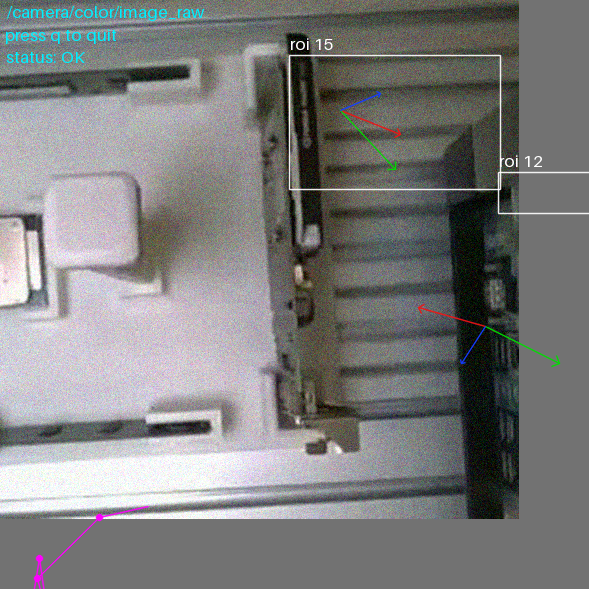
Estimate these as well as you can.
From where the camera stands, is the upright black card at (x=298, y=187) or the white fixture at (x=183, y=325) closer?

upright black card

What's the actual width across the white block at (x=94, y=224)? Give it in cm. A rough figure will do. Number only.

3

